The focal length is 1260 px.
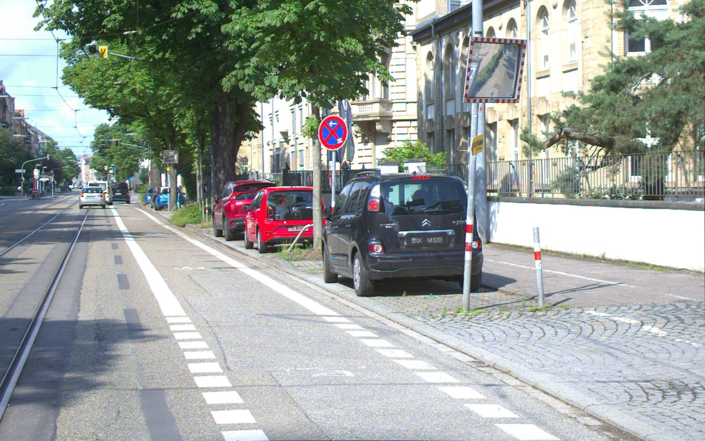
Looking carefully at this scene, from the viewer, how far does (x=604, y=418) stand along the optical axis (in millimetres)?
8932

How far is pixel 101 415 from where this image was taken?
8443 mm

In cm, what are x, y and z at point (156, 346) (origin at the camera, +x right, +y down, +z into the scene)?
(-186, 124, 1212)

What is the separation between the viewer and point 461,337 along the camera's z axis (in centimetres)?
1321

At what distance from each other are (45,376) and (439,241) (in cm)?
752

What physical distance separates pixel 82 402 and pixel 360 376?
8.06 ft

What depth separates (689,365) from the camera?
11.1 meters

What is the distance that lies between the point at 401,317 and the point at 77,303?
4.40 m

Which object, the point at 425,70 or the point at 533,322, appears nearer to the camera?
the point at 533,322

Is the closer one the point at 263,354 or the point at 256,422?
the point at 256,422

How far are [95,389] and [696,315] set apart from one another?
7.43 m

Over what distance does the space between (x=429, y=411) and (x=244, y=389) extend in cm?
154

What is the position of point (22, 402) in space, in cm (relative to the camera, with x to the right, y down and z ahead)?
(-236, 134, 905)

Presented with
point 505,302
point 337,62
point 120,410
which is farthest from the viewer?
point 337,62

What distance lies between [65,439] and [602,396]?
4181 millimetres

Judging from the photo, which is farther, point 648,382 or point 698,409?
point 648,382

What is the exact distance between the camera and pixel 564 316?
573 inches

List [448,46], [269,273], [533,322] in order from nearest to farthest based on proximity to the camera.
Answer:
[533,322]
[269,273]
[448,46]

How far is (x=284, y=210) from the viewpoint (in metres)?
28.3

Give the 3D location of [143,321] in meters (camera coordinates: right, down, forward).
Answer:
(-2.35, 1.19, 14.28)

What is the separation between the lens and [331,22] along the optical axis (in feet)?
80.1

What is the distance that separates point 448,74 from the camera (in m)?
54.2

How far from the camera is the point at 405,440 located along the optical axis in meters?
7.86
